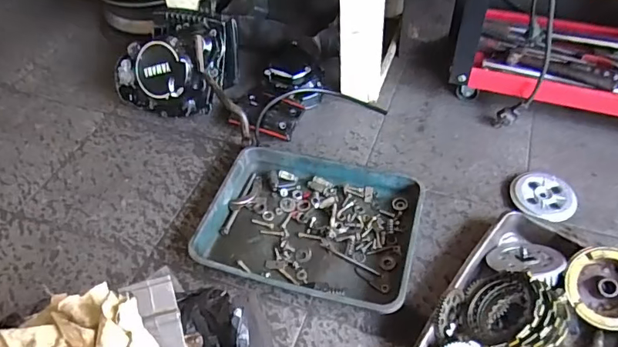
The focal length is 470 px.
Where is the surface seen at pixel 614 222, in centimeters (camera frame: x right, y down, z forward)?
(53.1, 8.6, 80.8)

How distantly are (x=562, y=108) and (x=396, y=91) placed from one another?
0.346 meters

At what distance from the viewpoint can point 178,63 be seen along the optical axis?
3.027ft

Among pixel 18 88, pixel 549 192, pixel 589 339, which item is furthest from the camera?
pixel 18 88

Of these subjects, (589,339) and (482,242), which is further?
(482,242)

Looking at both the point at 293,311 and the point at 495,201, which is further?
the point at 495,201

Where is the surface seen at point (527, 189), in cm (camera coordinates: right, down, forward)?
(39.6, 2.9, 84.2)

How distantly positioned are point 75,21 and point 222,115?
0.644 m

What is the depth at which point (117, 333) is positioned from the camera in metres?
0.378

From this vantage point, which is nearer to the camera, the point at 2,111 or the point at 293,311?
the point at 293,311

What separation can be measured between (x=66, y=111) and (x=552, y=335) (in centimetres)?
104.2

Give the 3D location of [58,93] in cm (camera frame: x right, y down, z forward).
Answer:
(-59.8, -19.1, 111.5)

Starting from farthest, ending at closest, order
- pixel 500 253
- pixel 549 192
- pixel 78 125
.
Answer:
pixel 78 125 > pixel 549 192 > pixel 500 253

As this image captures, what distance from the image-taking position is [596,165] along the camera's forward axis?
0.885m

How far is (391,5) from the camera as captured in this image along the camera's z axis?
1.223 m

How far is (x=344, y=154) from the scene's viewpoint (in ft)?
3.093

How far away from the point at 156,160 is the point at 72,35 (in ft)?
1.870

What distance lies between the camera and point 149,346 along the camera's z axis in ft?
1.318

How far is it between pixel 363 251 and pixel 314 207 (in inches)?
4.77

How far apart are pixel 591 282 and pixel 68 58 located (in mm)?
1243

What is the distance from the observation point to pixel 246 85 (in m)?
1.086

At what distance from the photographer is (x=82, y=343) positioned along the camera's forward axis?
0.383 m

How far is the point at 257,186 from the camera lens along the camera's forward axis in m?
0.886
